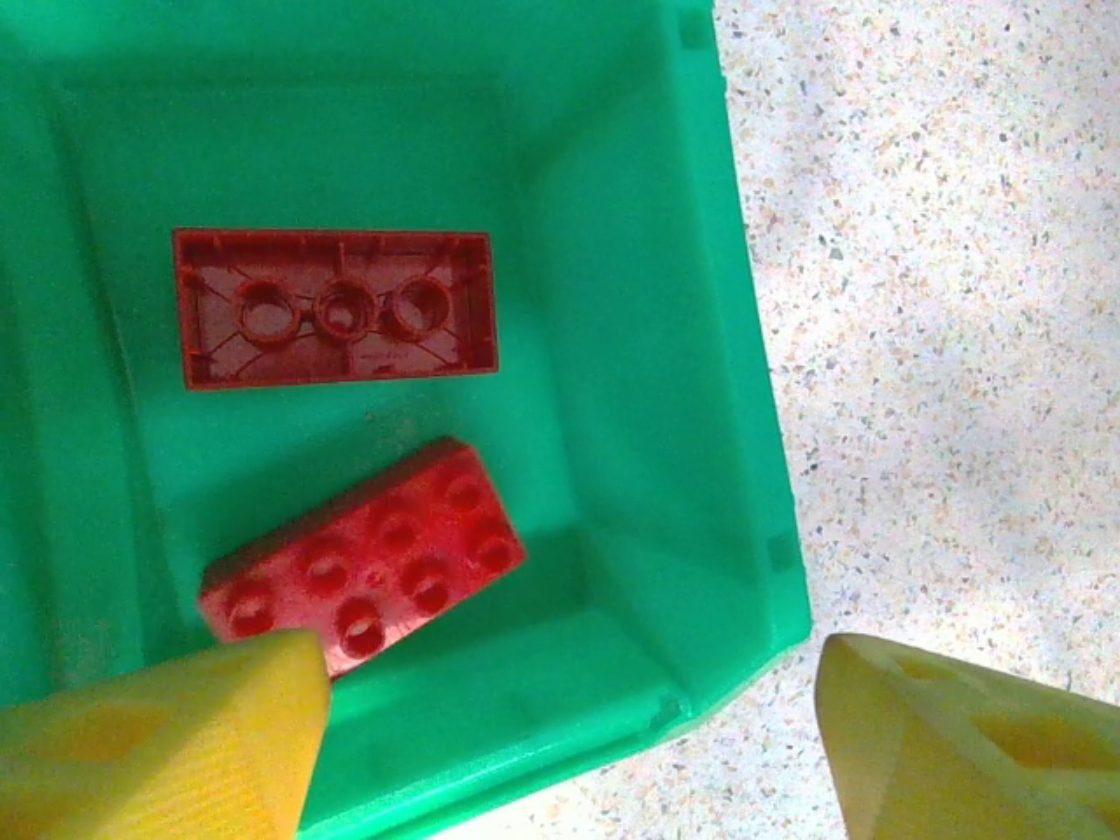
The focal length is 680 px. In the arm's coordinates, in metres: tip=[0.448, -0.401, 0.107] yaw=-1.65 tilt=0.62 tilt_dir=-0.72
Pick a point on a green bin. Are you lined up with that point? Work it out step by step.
Green bin: at (553, 126)
Going straight down, the gripper lands at: (463, 579)
Offset right in the image ≈ 0.018 m
Offset up in the image ≈ 0.100 m
Image right, in the arm's axes = (cos(yaw), sin(yaw)) = (cos(-1.65), sin(-1.65)) = (-0.079, -0.997)
Image up, in the arm's axes = (-sin(yaw), cos(yaw)) = (0.997, -0.079)
Move = offset right × image right + offset up × image up = 0.018 × (-0.079, -0.997) + 0.100 × (0.997, -0.079) = (0.098, -0.026) m
New position = tip + move = (0.448, -0.401) + (0.098, -0.026) = (0.546, -0.427) m
Length of the move = √(0.098² + (-0.026)²) = 0.101 m
Lined up (within 0.02 m)? 0.101 ≥ 0.02, so no
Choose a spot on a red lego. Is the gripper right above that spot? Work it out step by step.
Red lego: at (282, 307)
Going straight down, the gripper lands at: (463, 579)
Offset right in the image ≈ -0.037 m
Offset up in the image ≈ 0.058 m
Image right, in the arm's axes = (cos(yaw), sin(yaw)) = (cos(-1.65), sin(-1.65)) = (-0.079, -0.997)
Image up, in the arm's axes = (-sin(yaw), cos(yaw)) = (0.997, -0.079)
Move = offset right × image right + offset up × image up = -0.037 × (-0.079, -0.997) + 0.058 × (0.997, -0.079) = (0.061, 0.032) m
New position = tip + move = (0.448, -0.401) + (0.061, 0.032) = (0.509, -0.369) m
Length of the move = √(0.061² + 0.032²) = 0.069 m
Lined up (within 0.02 m)? 0.069 ≥ 0.02, so no
